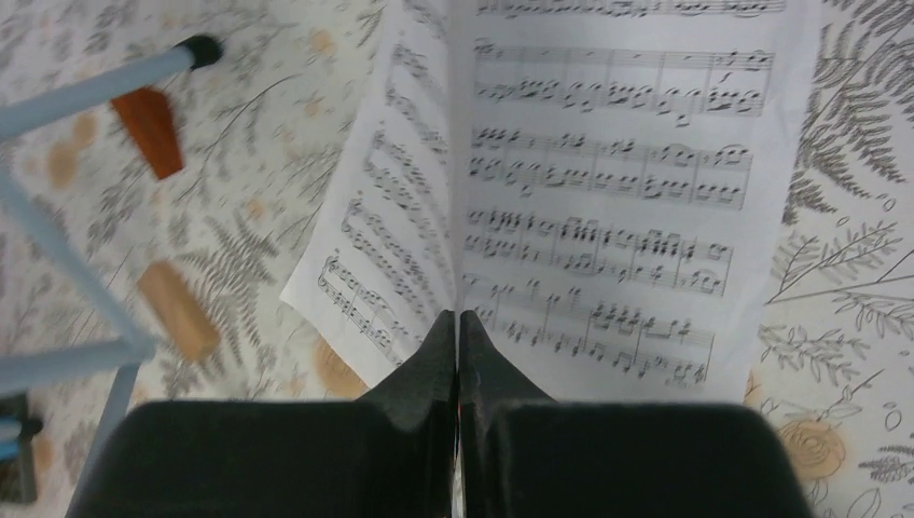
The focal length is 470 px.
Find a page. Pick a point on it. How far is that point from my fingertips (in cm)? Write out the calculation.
Where the fingertips would meet: pixel (458, 321), depth ≈ 14.9 cm
Page: pixel (639, 96), depth ≈ 22.4 cm
Ahead = object depth - fingertip depth = 22.4 - 14.9 = 7.5 cm
Right of the fingertips ≈ 8.7 cm
Down from the fingertips ≈ -9.9 cm
Straight-line distance = sqrt(ahead^2 + right^2 + down^2) = sqrt(7.5^2 + 8.7^2 + (-9.9)^2) = 15.2 cm
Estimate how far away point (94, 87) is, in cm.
25.4
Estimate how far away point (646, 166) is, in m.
0.224
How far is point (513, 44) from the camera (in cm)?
24.6
